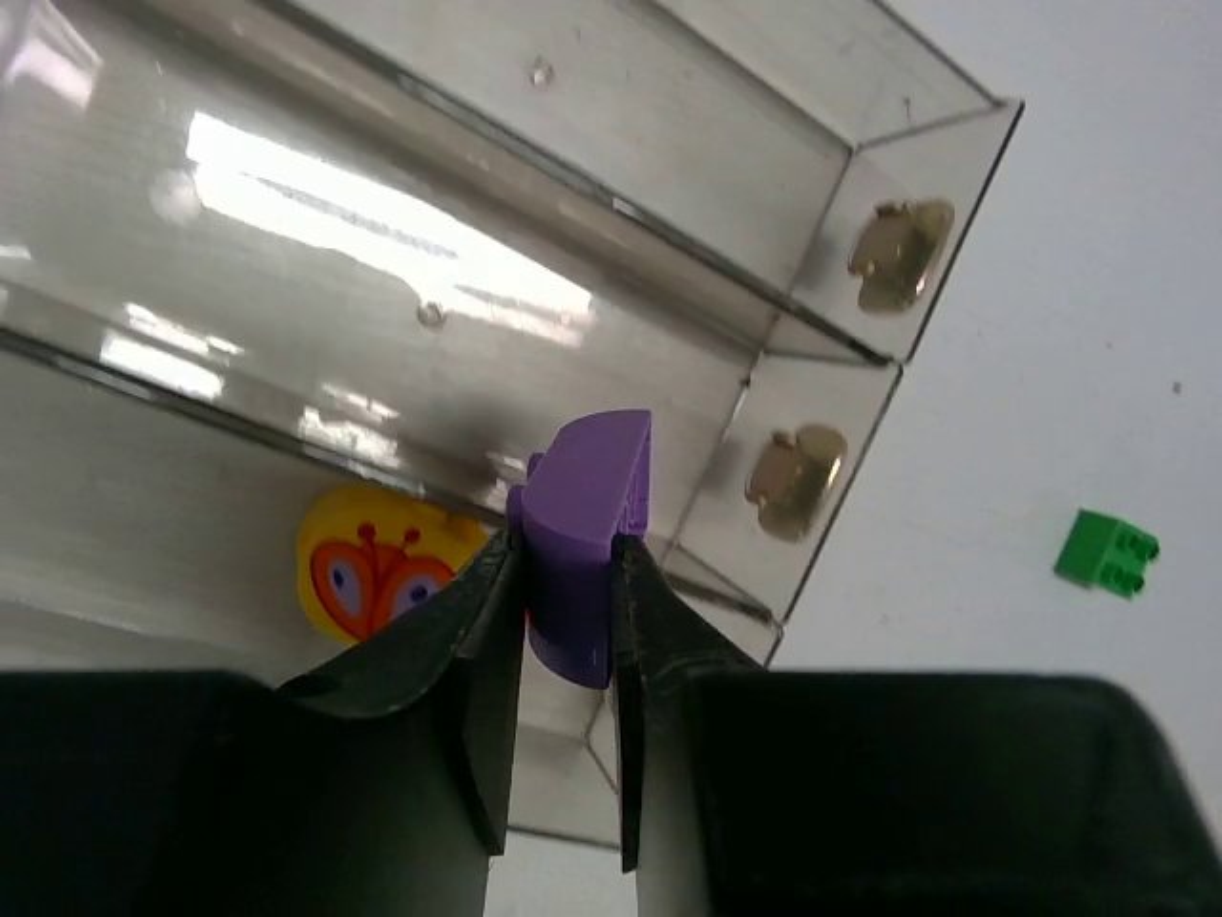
Let's figure out how wide the green lego seen at x=1104, y=553 is.
A) 5.4 cm
B) 3.5 cm
-> B
Between the purple lego seen at x=583, y=495 and the green lego seen at x=1104, y=553, what's the distance?
A) 54.1 cm
B) 30.2 cm
-> B
The green lego seen at x=1104, y=553 or the purple lego seen at x=583, y=495: which one is nearer the camera?
A) the green lego
B) the purple lego
-> B
